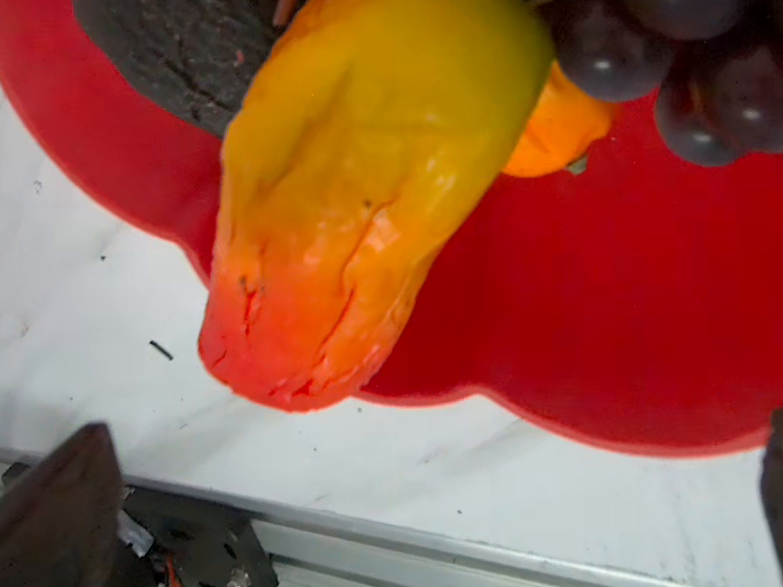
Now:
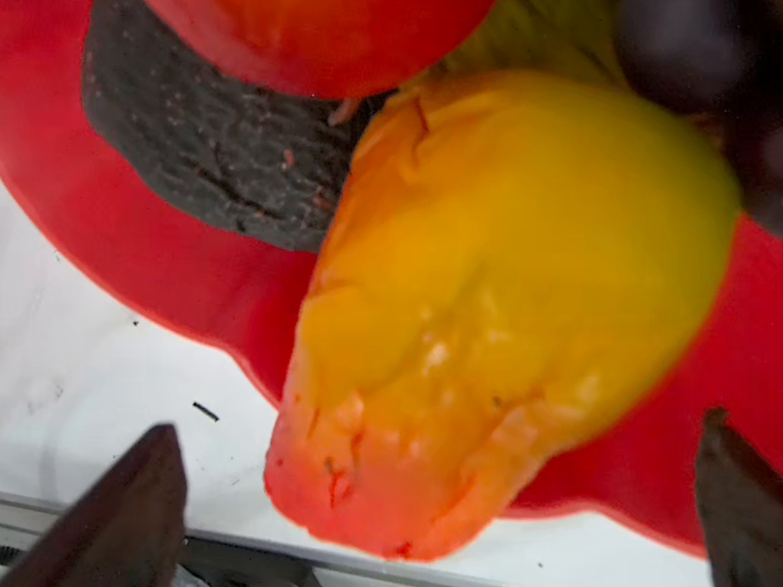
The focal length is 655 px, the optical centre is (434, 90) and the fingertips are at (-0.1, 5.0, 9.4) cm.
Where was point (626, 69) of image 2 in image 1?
out of view
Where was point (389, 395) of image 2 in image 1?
[285, 190]
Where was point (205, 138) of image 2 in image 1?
[172, 33]
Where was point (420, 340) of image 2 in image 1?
[308, 136]
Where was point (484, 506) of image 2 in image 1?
[364, 319]
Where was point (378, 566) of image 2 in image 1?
[312, 513]
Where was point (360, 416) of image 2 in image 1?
[266, 222]
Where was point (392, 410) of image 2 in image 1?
[289, 206]
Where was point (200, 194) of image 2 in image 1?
[163, 81]
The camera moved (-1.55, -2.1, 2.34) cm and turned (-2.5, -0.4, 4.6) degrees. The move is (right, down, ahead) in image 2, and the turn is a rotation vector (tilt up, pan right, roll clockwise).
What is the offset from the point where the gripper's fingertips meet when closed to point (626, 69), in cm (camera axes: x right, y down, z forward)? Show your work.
In image 1: out of view, so can't triangulate
Depth by eye ≈ 7.6 cm
Right of the camera = (x − centre x) × depth ÷ focal length = (626 − 434) × 7.6 ÷ 655 = 2.2 cm
Down from the camera = (y − centre y) × depth ÷ focal length = (69 − 90) × 7.6 ÷ 655 = -0.2 cm
From the fingertips = (right, down, depth) − fingertips = (2.2, -0.2, 7.6) − (-0.1, 5.0, 9.4) = (2.3, -5.2, -1.8) cm
Between the fingers? no
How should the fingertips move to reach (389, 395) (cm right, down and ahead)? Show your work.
In image 1: (285, 190)
Lens distortion: small
Without the rotation = (285, 190) rotated by (2.5, 0.4, -4.6) degrees = (298, 172)
Shift in y = 172 − 395 = -223 px
Pixels from centre = 172 − 90 = 82 px
Depth = (focal length × move down − pixels from centre × move ahead) ÷ shift = (655 × (-2.1) − 82 × 2.34) ÷ (-223) = (-1375.5 − 191.88) ÷ (-223) = -1567.38 ÷ (-223) = 7.0 cm
Right of the camera ≈ -0.5 cm
Down from the camera ≈ 3.1 cm
From the fingertips = (right, down, depth) − fingertips = (-0.5, 3.1, 7.0) − (-0.1, 5.0, 9.4) = (-0.4, -1.9, -2.4) cm
Between the fingers? no
